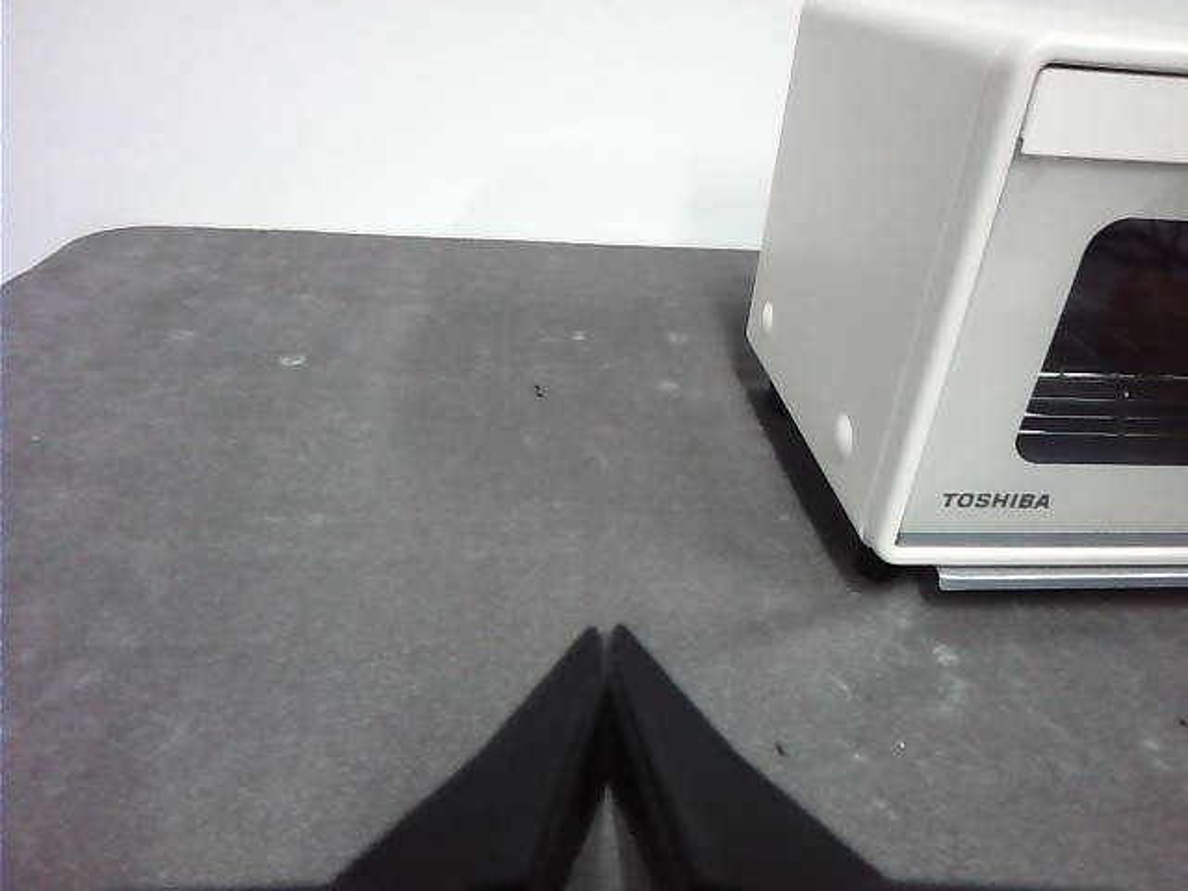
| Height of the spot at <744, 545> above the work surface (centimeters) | 0.0 |
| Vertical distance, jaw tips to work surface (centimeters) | 13.1 |
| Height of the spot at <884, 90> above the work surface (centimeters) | 18.1 |
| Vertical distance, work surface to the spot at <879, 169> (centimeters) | 15.5 |
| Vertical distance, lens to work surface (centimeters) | 21.9 |
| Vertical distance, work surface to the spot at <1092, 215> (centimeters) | 16.0 |
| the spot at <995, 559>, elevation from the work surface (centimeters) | 2.9 |
